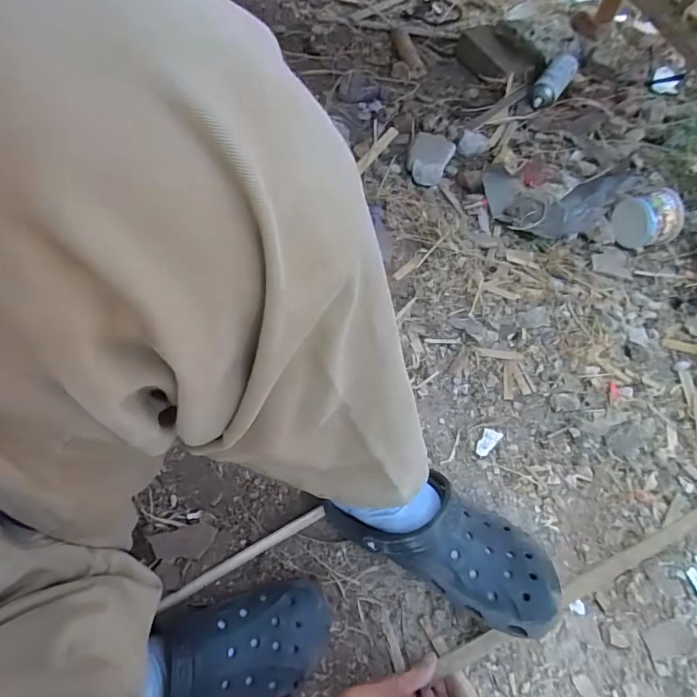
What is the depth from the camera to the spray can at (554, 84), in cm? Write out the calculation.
Edge pixels: (573, 54), (533, 109)
Physical size across the view ≈ 16.3 cm
Apparent size = sqrt((573 - 533)^2 + (109 - 54)^2) = 68 px
Focal length ≈ 470 px
Distance from the camera = focal length * physical size / apparent size = 470 * 16.3 / 68 = 112.7 cm
